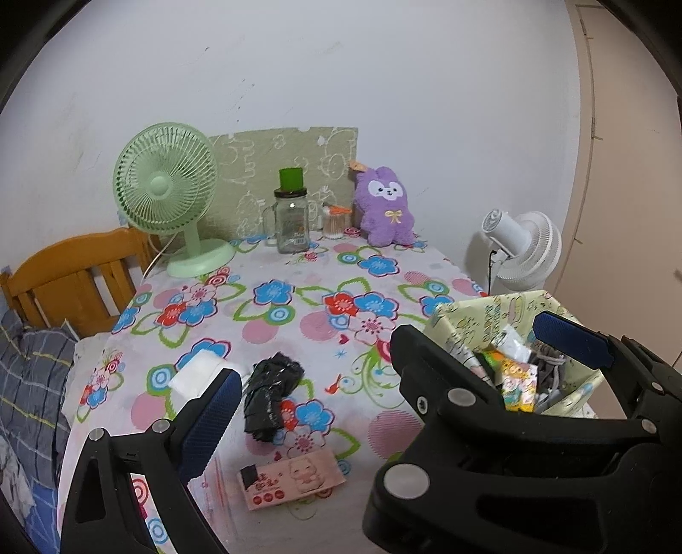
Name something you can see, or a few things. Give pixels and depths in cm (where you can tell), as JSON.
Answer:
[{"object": "flowered cloth", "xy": [299, 306], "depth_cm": 41.6}, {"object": "wooden headboard", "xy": [76, 273]}, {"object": "green desk fan", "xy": [170, 192], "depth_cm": 35.5}, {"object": "glass jar mug", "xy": [291, 221]}, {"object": "purple plush rabbit", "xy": [385, 207], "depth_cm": 59.5}, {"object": "beige door", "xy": [631, 170]}]

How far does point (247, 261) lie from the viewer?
1.792ft

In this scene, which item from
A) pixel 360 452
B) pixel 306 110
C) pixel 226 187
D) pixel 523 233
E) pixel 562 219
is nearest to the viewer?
pixel 360 452

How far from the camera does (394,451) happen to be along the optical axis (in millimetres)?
224

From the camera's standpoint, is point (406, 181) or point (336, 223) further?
point (406, 181)

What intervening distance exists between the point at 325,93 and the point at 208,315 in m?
0.579

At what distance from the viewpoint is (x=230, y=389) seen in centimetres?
10.0

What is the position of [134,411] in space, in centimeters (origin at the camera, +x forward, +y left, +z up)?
(22.7, 26.1, -14.2)

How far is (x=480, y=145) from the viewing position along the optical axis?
0.672m

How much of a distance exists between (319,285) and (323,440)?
0.940ft

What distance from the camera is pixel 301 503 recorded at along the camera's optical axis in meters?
0.178

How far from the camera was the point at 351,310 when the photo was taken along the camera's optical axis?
408mm

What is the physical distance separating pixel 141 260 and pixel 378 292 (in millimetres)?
634

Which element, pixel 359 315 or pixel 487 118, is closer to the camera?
pixel 359 315

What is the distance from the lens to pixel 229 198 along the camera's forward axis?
0.600m

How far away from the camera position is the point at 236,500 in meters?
0.171

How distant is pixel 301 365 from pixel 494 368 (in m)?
0.236

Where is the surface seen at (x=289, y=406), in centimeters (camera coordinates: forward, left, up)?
(26.7, 6.0, -11.9)
